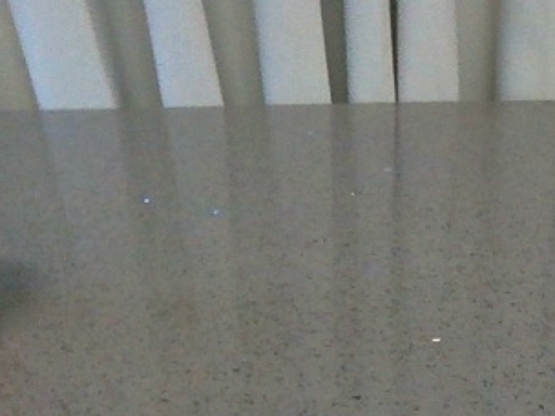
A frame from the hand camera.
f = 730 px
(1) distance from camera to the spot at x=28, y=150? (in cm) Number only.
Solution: 64.2
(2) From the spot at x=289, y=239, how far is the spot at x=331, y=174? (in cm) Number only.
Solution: 11.7
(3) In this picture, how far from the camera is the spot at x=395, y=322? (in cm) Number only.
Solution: 34.9
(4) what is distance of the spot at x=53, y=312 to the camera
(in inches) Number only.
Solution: 15.2
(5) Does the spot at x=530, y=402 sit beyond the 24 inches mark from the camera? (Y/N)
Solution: N
